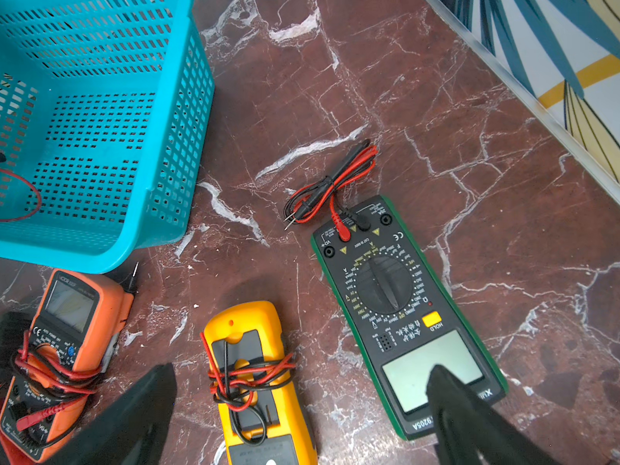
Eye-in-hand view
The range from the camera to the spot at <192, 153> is 28 centimeters.
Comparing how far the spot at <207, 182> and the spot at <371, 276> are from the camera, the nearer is the spot at <371, 276>.
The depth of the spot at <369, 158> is 24 centimeters.
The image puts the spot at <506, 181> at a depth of 24 centimeters.
